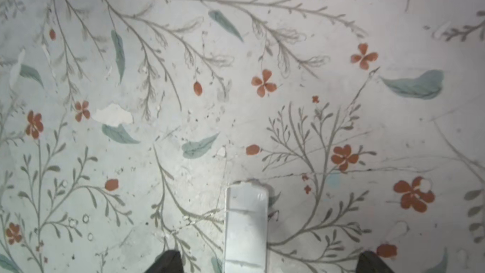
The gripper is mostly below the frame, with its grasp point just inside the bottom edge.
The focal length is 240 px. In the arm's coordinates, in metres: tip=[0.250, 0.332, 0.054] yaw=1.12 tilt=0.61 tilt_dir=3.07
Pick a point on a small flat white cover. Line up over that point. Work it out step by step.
Small flat white cover: pixel (246, 239)
Going straight down, the gripper lands at: (284, 234)
Gap right in the image ≈ -0.021 m
Gap up in the image ≈ -0.002 m
Image right, in the arm's axes = (cos(yaw), sin(yaw)) = (cos(1.12), sin(1.12)) = (0.436, 0.900)
Image up, in the arm's axes = (-sin(yaw), cos(yaw)) = (-0.900, 0.436)
Move = gap right × image right + gap up × image up = -0.021 × (0.436, 0.900) + (-0.002) × (-0.900, 0.436) = (-0.007, -0.020) m
Target = tip + move = (0.250, 0.332) + (-0.007, -0.020) = (0.243, 0.312) m
Distance to move = √((-0.007)² + (-0.020)²) = 0.021 m
Lined up before moving (within 0.02 m)? 0.021 ≥ 0.02, so no
